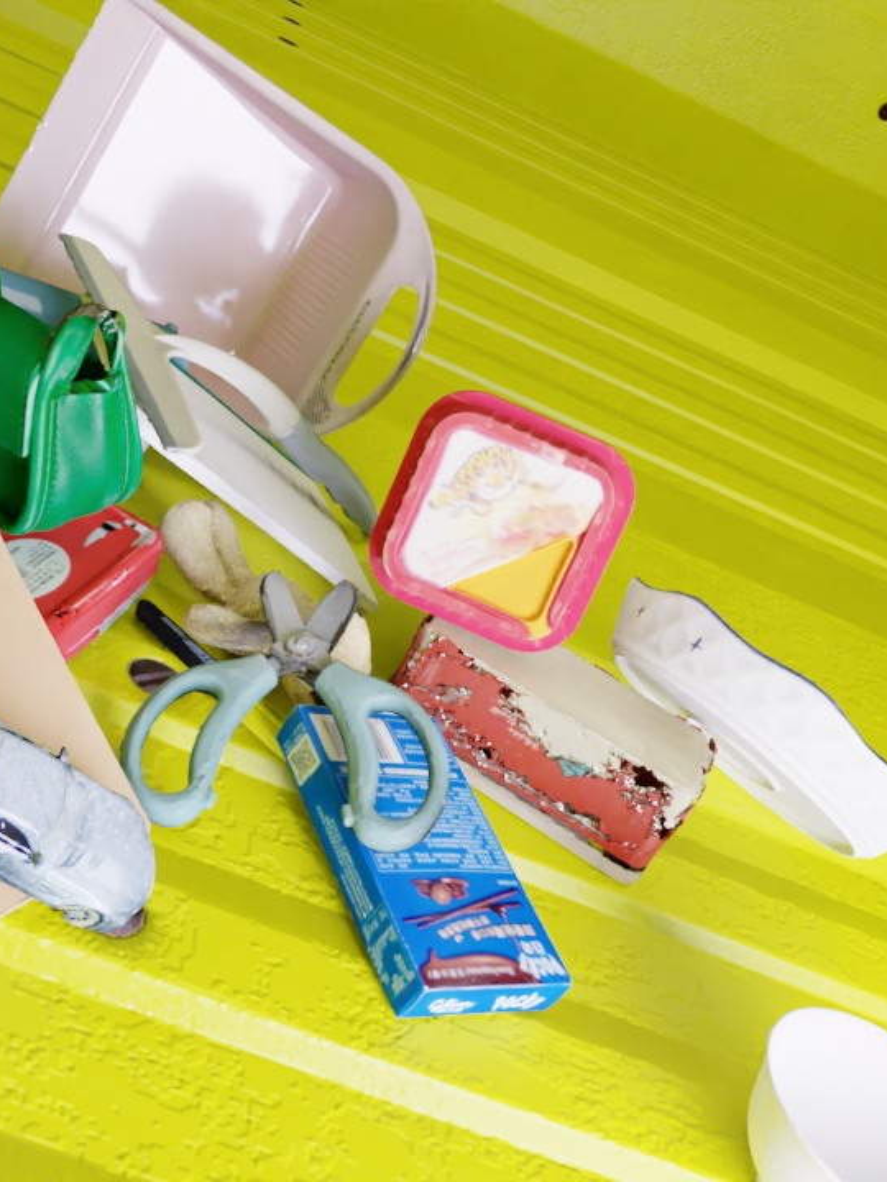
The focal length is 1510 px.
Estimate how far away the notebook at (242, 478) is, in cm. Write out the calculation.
Opposite edges: (136, 411), (378, 595)
Physical size ≈ 17.9 cm
Size in pixels = √((378 − 136)² + (595 − 411)²) = 304 px
Distance = focal length × physical size / size in pixels = 1510 × 17.9 / 304 = 88.9 cm
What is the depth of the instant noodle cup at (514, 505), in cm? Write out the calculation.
Opposite edges: (396, 475), (607, 567)
Physical size ≈ 12.3 cm
Size in pixels = √((607 − 396)² + (567 − 475)²) = 230 px
Distance = focal length × physical size / size in pixels = 1510 × 12.3 / 230 = 80.8 cm
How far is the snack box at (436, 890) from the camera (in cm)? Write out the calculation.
Opposite edges: (319, 706), (481, 1015)
Physical size ≈ 15.9 cm
Size in pixels = √((481 − 319)² + (1015 − 706)²) = 349 px
Distance = focal length × physical size / size in pixels = 1510 × 15.9 / 349 = 68.8 cm
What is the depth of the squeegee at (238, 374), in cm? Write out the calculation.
Opposite edges: (81, 281), (377, 508)
Physical size ≈ 22.2 cm
Size in pixels = √((377 − 81)² + (508 − 281)²) = 373 px
Distance = focal length × physical size / size in pixels = 1510 × 22.2 / 373 = 89.9 cm
